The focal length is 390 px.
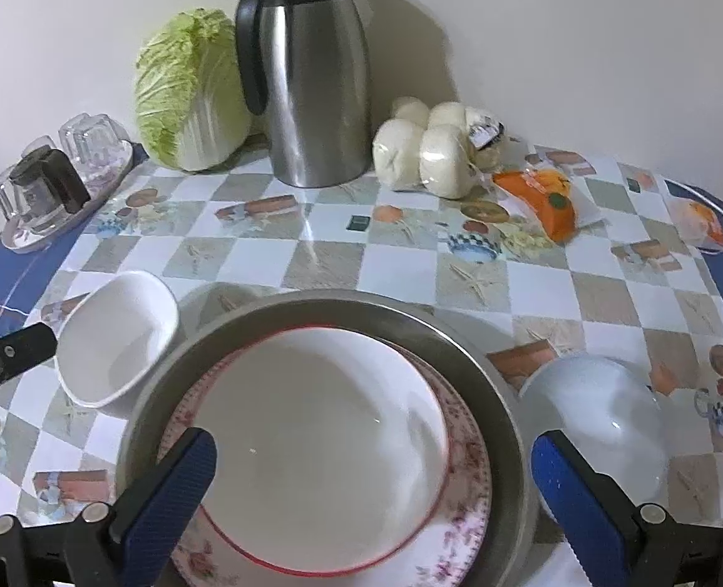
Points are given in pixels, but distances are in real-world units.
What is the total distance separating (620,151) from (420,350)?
479mm

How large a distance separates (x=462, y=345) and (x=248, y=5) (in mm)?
318

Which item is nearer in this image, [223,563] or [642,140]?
[223,563]

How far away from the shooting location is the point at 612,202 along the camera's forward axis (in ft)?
1.34

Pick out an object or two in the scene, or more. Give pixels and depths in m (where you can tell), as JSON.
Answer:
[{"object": "glass bowl", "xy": [595, 415]}, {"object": "floral plate", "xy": [444, 572], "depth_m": 0.148}, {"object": "grey pan", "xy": [501, 397], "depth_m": 0.199}, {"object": "red-rimmed plate", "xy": [326, 440]}, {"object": "table", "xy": [377, 252], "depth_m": 0.355}, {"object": "white bowl", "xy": [112, 340], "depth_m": 0.286}]

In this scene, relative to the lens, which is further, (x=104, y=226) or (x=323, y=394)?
(x=104, y=226)

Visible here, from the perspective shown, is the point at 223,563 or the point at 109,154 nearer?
the point at 223,563

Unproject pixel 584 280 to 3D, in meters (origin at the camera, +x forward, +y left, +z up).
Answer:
(0.327, -0.214, 0.016)

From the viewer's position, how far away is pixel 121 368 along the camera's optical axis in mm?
285

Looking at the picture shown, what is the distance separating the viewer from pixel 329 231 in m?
0.38

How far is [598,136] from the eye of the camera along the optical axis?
0.45m

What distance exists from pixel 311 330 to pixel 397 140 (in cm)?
26.7

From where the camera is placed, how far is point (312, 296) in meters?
0.25

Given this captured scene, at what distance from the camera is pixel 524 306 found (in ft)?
1.02

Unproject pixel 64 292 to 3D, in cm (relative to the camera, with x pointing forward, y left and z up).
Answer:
(34.9, 34.4, 0.8)

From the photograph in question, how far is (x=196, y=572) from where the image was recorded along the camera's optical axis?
0.15 meters

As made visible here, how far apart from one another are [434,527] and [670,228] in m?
0.47

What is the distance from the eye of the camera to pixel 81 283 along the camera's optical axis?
355 mm
